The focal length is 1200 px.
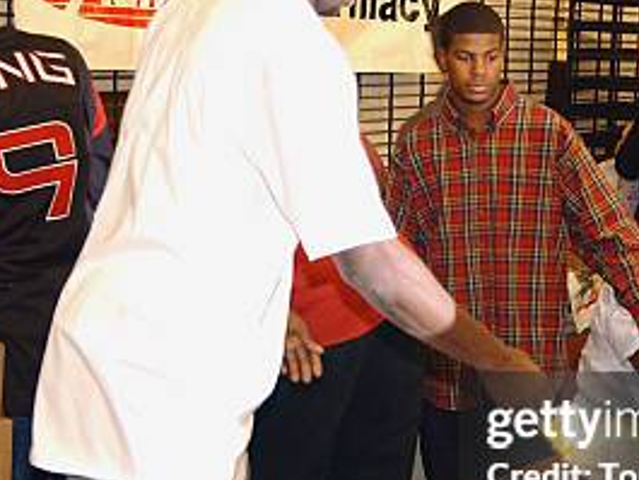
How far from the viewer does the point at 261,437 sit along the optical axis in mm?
2501

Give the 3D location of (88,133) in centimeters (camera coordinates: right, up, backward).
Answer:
(-50, 23, -259)

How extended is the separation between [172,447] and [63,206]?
41.5 inches

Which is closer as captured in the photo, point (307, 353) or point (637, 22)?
point (307, 353)

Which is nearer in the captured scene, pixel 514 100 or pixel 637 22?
pixel 514 100

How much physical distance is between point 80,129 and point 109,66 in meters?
1.06

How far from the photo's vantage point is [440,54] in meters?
2.98

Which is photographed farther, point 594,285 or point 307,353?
point 594,285

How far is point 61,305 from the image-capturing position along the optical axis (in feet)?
5.38

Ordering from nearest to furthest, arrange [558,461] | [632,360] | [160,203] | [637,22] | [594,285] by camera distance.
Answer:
[160,203] → [558,461] → [632,360] → [594,285] → [637,22]

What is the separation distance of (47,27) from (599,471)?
80.1 inches

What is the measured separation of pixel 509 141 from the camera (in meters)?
2.85

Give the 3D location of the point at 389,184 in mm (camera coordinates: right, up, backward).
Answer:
(176, 139, -3026)

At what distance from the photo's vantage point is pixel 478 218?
9.44 feet

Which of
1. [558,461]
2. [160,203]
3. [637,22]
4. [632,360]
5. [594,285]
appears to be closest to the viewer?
[160,203]

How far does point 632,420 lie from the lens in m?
2.41

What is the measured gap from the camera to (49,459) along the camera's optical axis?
1.64m

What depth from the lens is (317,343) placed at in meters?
2.47

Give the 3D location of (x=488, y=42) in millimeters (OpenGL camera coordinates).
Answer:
(400, 468, -2865)

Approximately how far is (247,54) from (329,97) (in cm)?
12

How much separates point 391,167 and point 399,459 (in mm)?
729

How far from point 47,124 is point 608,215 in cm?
129

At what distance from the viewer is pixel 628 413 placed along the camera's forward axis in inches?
96.5
